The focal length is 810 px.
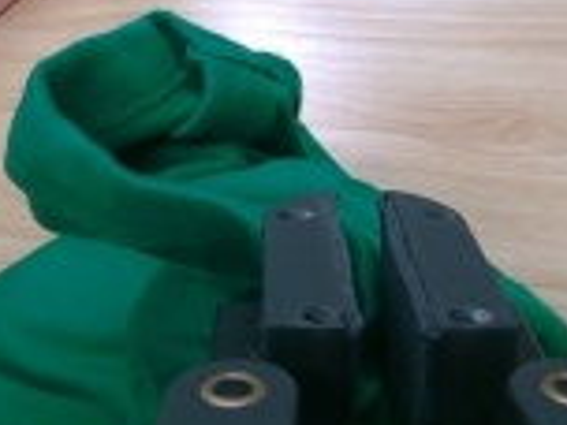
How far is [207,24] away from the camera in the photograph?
0.41 meters

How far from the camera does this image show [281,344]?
80mm

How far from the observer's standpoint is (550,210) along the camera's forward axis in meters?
0.26

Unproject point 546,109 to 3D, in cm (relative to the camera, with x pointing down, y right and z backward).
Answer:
(-3.7, 9.5, -29.2)

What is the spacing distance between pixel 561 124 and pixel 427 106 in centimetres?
5.2

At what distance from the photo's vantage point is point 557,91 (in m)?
0.30

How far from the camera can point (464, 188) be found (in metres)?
0.28

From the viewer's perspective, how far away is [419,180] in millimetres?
283

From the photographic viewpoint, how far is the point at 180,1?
16.91 inches

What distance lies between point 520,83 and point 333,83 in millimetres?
76

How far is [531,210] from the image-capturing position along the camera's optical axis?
260 mm

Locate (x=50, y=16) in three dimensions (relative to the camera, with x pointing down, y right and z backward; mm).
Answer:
(-111, -132, -459)

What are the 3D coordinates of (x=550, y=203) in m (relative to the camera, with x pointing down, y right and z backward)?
(-0.003, 0.086, -0.259)

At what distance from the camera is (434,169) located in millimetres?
286
